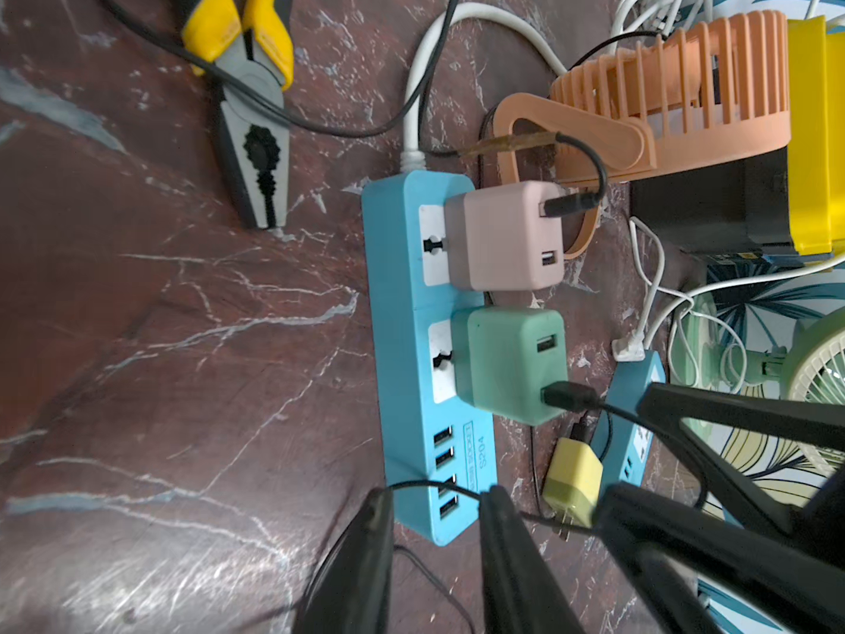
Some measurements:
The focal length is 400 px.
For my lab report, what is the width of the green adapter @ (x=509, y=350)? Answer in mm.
About 49 mm.
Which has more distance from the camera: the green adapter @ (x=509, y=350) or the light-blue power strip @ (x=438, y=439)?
The light-blue power strip.
